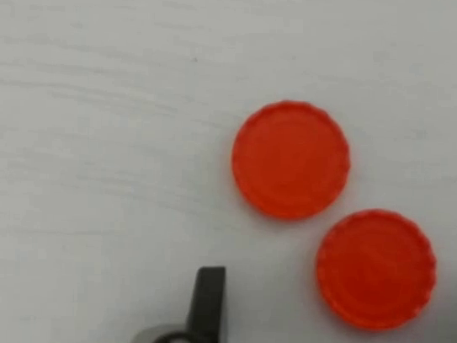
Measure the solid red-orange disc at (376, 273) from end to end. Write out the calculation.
True size ≈ 3.1 cm
Opposite edges: (376, 210), (376, 329)
Size in pixels = 329 - 210 = 119 px
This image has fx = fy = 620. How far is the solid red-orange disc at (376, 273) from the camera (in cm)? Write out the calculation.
Depth = focal length × true size / size in pixels = 620 × 3.1 / 119 = 16.2 cm
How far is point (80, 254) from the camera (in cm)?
16.4
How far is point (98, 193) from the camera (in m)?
0.17
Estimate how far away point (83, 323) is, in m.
0.16
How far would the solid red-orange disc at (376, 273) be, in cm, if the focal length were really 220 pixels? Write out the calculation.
Depth = focal length × true size / size in pixels = 220 × 3.1 / 119 = 5.7 cm
